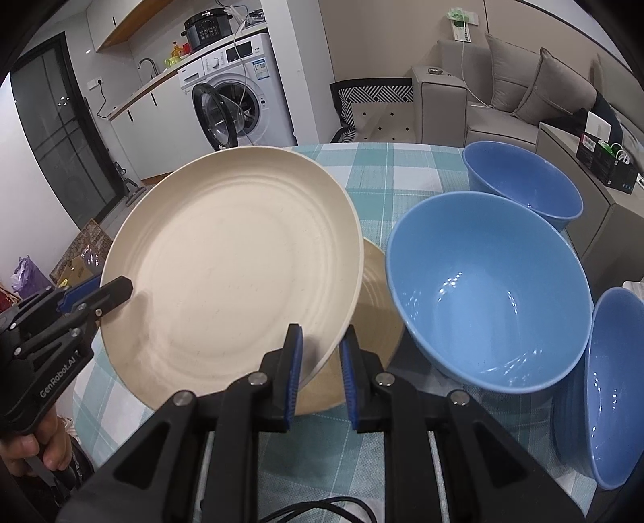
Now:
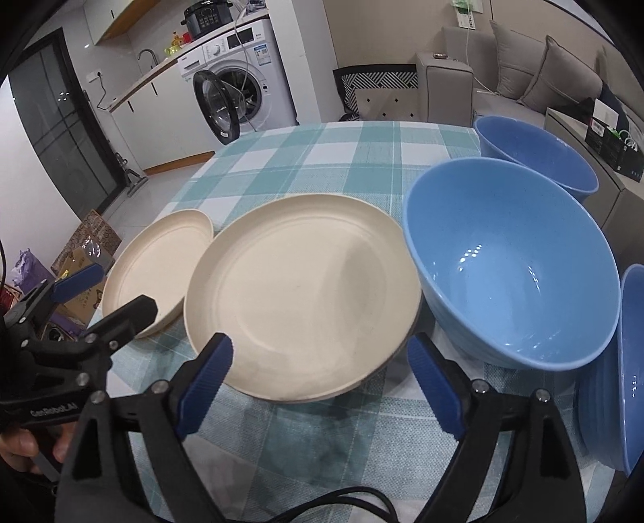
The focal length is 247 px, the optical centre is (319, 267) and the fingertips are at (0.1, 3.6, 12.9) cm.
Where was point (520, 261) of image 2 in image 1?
[500, 286]
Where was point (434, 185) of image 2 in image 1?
[419, 221]
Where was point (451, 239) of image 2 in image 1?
[434, 269]
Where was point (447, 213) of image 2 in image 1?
[431, 246]
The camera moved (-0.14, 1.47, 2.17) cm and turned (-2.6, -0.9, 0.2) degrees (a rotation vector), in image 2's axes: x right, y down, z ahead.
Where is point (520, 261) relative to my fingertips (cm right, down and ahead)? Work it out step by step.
In image 1: (500, 286)
Lens distortion: too large to triangulate
Depth by eye: about 16.5 cm
Right of the camera: about 17.7 cm
Down from the camera: about -0.5 cm
Offset = (right, down, depth) - fingertips = (17.7, -0.5, 16.5) - (0.1, 3.6, 12.9) = (17.6, -4.1, 3.6) cm
Between the fingers? no
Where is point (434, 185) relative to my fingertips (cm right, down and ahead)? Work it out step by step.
In image 1: (419, 221)
Lens distortion: too large to triangulate
Depth by eye: about 15.7 cm
Right of the camera: about 8.2 cm
Down from the camera: about -5.9 cm
Offset = (right, down, depth) - fingertips = (8.2, -5.9, 15.7) - (0.1, 3.6, 12.9) = (8.1, -9.5, 2.8) cm
Between the fingers? no
